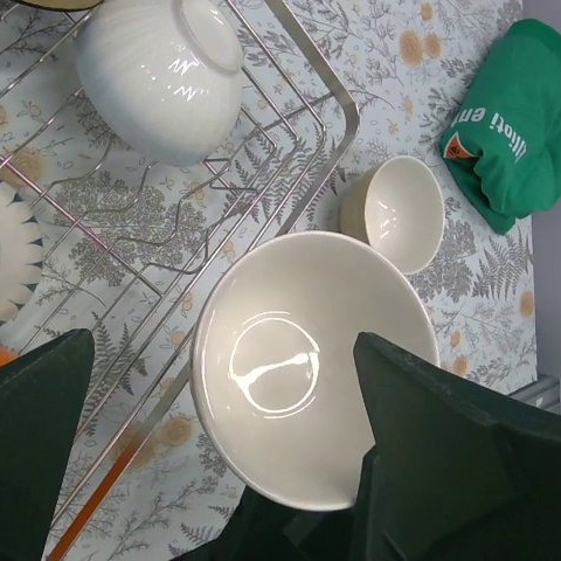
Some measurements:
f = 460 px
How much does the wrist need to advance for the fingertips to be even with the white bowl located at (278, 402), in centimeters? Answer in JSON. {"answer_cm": 1.9}
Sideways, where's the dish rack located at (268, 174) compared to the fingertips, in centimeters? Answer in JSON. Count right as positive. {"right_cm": 3.9}
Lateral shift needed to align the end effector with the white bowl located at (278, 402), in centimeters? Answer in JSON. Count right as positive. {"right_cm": 2.7}
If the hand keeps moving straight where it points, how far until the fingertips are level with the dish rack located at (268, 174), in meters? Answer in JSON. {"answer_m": 0.279}
